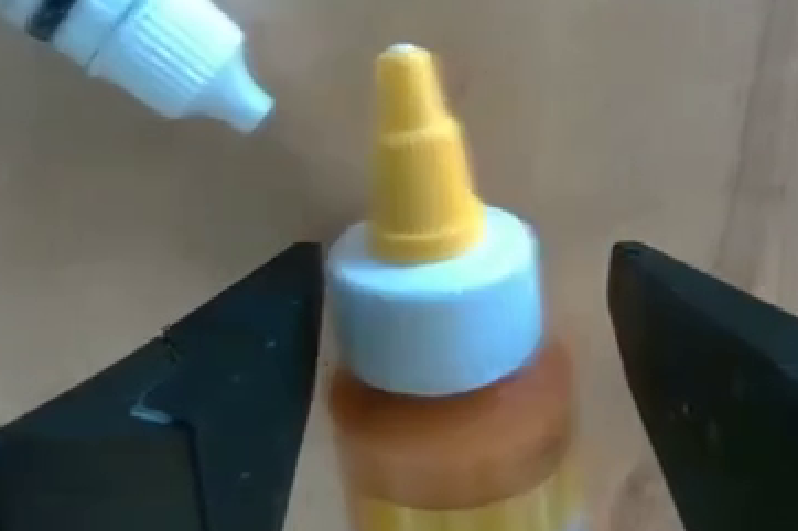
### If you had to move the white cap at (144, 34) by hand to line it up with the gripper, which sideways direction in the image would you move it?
Right.

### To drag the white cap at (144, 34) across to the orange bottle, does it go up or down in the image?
Down.

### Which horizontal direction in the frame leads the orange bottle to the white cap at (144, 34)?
Left.

